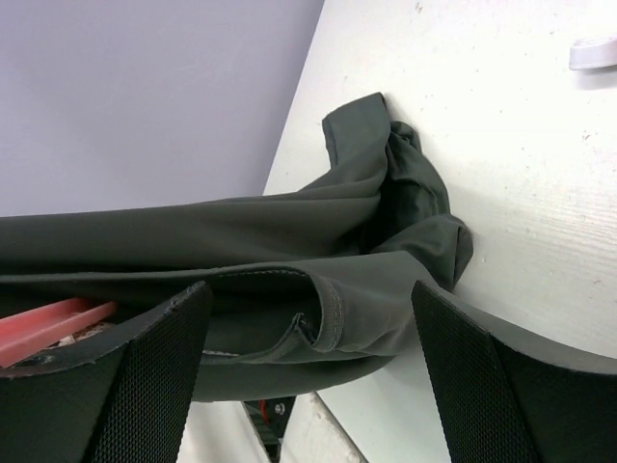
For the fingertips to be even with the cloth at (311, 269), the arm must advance 3.5 centimetres.
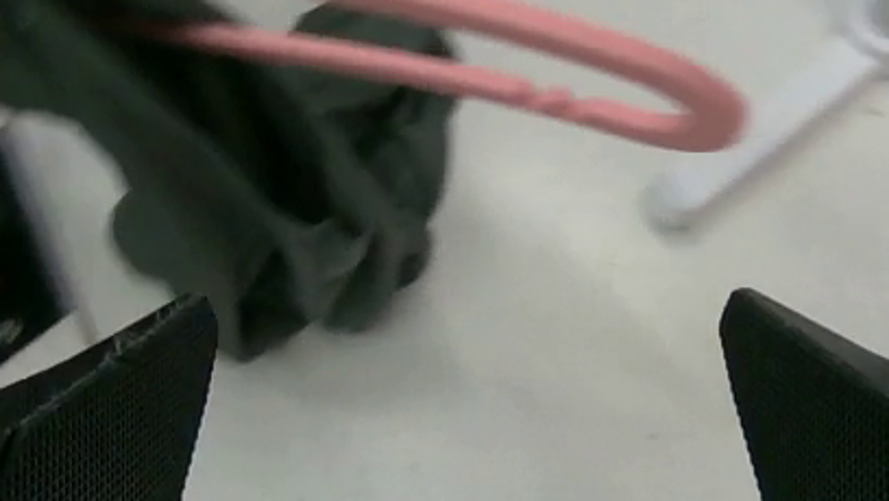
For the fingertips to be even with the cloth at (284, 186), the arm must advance 18.2 centimetres.
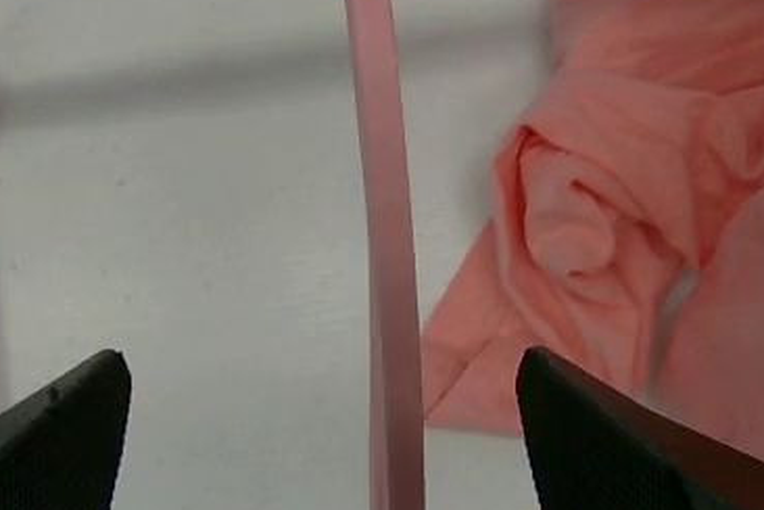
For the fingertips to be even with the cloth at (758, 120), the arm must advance 20.3 centimetres.
